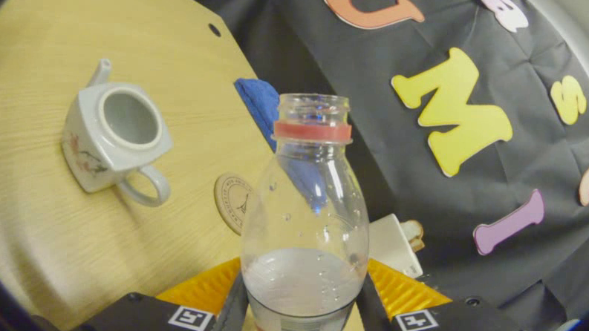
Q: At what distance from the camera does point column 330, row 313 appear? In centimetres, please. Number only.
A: 9
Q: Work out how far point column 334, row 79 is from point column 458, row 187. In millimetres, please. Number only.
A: 525
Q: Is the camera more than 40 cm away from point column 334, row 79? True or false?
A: True.
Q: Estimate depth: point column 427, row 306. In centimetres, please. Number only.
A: 7
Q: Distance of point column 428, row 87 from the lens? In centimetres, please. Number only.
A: 60
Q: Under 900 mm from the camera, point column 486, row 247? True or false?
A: True.
